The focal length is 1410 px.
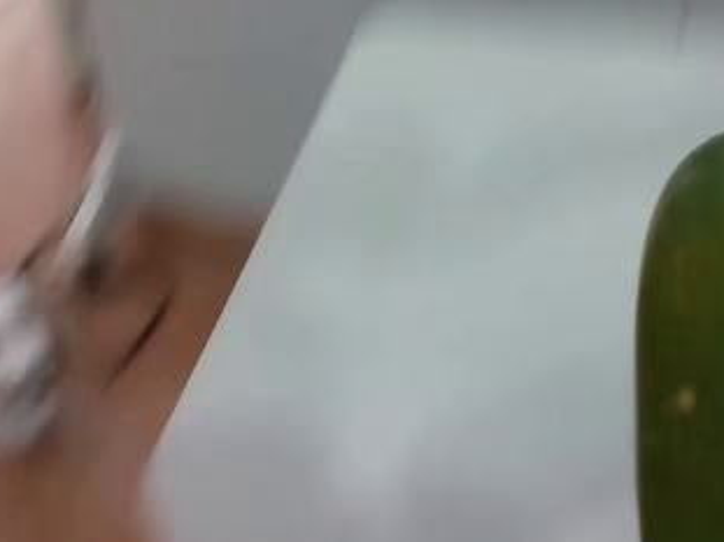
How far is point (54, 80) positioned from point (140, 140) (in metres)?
0.593

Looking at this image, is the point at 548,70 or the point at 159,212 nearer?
the point at 548,70

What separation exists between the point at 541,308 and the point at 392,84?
164 mm

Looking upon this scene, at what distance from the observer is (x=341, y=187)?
23.61 inches

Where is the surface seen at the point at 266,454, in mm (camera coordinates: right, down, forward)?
(-32, 63, 492)

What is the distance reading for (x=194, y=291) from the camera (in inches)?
67.80

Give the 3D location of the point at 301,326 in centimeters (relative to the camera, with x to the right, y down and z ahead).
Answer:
(-2.3, 2.1, 53.5)

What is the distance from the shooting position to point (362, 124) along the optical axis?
0.631 meters

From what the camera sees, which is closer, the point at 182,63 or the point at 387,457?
the point at 387,457

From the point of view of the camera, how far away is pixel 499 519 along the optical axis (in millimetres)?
468

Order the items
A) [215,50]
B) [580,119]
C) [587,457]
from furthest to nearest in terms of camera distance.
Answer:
[215,50]
[580,119]
[587,457]

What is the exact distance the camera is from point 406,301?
1.783ft

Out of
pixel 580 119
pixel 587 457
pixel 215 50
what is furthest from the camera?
pixel 215 50

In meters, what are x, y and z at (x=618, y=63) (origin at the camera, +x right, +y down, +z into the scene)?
(0.121, -0.098, 0.658)

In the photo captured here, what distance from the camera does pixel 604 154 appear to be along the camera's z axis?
60.4 cm

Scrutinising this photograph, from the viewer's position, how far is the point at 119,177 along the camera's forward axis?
5.209 feet

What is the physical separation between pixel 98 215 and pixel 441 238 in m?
1.130

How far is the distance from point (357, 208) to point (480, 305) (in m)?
0.078

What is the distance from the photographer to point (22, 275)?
1713 mm

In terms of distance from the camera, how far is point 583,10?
1.278 m

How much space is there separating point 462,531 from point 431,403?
0.178 feet

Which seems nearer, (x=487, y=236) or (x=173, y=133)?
(x=487, y=236)

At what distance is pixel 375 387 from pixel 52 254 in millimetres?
1302
